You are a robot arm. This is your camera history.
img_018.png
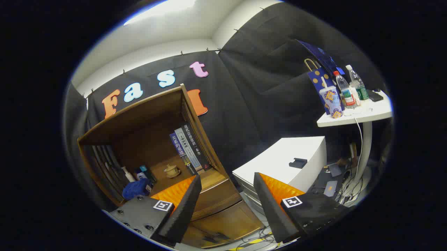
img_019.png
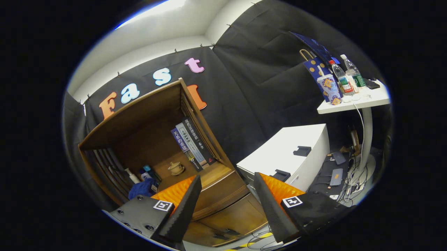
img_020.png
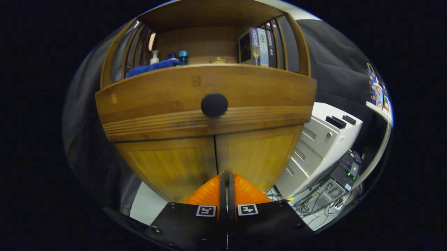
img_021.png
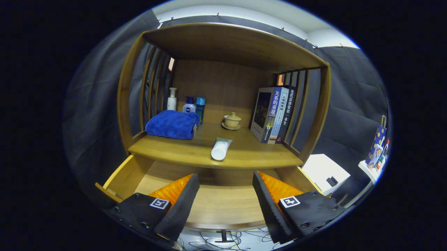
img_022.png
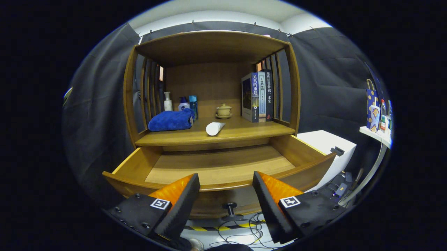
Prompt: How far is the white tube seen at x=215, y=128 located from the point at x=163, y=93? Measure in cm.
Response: 43.0cm

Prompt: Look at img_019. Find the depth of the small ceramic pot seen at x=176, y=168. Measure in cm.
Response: 58.7cm

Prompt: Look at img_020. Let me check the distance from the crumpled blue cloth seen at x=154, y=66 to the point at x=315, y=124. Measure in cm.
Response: 59.1cm

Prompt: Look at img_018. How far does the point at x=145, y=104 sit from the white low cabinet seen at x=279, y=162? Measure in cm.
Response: 73.0cm

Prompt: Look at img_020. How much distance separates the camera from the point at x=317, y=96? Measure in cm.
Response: 95.9cm

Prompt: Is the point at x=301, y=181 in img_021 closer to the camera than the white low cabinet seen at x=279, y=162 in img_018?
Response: yes

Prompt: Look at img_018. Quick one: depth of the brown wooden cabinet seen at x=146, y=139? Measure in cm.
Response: 63.9cm

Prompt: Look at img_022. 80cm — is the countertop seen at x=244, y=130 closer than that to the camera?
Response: yes

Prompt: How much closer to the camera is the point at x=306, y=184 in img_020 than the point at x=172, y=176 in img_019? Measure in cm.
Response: 25.8cm

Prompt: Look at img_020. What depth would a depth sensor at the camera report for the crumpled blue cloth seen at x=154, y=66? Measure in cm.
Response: 24.8cm

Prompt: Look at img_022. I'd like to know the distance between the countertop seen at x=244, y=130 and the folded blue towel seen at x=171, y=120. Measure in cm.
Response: 26.9cm

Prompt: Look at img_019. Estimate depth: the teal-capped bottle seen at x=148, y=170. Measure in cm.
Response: 54.5cm

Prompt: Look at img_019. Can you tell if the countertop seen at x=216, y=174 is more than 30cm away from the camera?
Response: yes

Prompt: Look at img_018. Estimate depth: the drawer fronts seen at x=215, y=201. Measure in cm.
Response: 36.5cm

